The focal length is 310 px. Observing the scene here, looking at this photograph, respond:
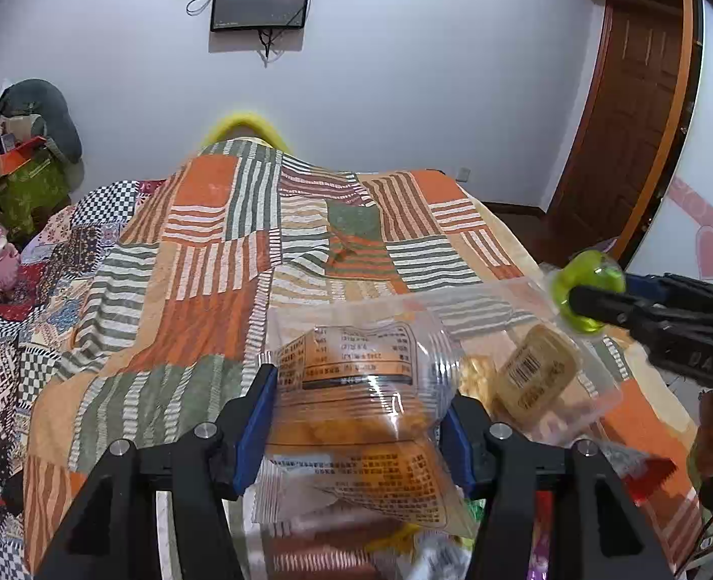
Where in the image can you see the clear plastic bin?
(486, 303)

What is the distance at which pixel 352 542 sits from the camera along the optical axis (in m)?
0.162

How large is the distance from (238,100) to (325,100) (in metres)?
0.401

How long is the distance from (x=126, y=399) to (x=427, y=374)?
285 millimetres

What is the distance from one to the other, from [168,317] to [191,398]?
21.8cm

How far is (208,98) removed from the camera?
1078 millimetres

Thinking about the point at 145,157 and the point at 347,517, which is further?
the point at 145,157

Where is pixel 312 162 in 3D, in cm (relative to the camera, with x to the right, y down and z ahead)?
(-22.0, -64.0, 145.8)

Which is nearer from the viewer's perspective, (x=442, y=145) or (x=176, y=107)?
(x=176, y=107)

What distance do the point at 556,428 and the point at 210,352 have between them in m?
0.332

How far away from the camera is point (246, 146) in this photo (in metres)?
0.668

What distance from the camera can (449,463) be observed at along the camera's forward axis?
0.253 feet

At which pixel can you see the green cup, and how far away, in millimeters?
[596, 271], 139 millimeters

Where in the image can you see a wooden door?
[627,116]

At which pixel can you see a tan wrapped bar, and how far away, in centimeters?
(539, 369), 21.3 centimeters

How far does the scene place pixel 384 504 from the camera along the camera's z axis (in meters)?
0.083

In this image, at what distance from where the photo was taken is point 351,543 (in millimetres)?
161

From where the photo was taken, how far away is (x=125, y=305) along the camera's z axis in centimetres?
36.4

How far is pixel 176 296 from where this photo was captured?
0.416 m

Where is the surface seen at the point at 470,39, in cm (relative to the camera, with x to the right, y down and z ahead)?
(59.3, -130.4, 114.2)
